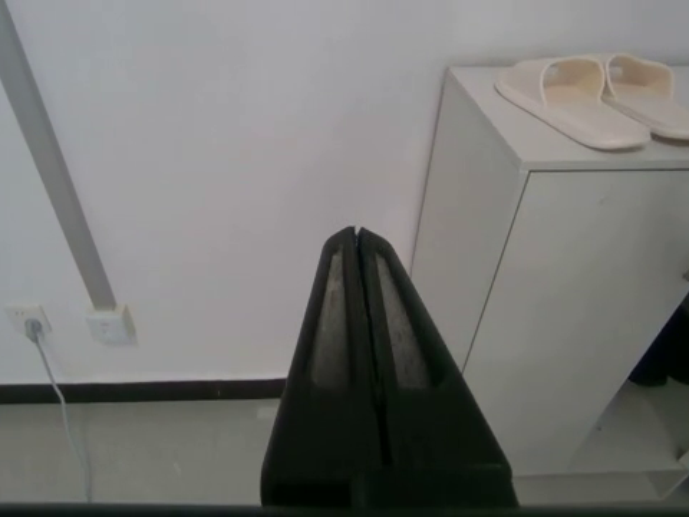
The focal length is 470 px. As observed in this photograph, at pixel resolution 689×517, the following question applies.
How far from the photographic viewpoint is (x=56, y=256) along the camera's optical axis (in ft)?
2.016

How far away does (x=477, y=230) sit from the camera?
0.451 m

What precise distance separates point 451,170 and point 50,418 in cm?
78.1

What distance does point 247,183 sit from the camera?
0.589 metres

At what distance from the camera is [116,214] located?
59.1 centimetres

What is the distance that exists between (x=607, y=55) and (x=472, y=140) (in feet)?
0.451

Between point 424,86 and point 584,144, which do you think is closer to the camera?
point 584,144

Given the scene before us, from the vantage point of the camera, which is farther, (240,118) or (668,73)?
(240,118)

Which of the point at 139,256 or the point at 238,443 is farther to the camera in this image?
the point at 238,443

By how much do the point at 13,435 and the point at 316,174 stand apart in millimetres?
688

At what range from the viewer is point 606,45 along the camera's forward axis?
56.0 cm

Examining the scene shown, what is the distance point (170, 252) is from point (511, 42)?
19.74 inches

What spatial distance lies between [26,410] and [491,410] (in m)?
0.775

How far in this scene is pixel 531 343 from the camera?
1.636 feet

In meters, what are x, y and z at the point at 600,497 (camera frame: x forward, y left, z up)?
(0.801, -0.431, -0.404)

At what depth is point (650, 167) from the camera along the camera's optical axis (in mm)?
378

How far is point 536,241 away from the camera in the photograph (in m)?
0.405

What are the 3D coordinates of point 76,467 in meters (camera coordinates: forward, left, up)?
(0.736, 0.444, -0.346)

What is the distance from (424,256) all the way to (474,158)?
0.681 ft

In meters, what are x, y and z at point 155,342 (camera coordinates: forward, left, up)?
(0.737, 0.308, -0.136)

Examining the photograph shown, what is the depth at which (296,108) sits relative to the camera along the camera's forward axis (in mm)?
545

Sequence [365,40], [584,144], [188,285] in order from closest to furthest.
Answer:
1. [584,144]
2. [365,40]
3. [188,285]

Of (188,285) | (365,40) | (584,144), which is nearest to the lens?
(584,144)
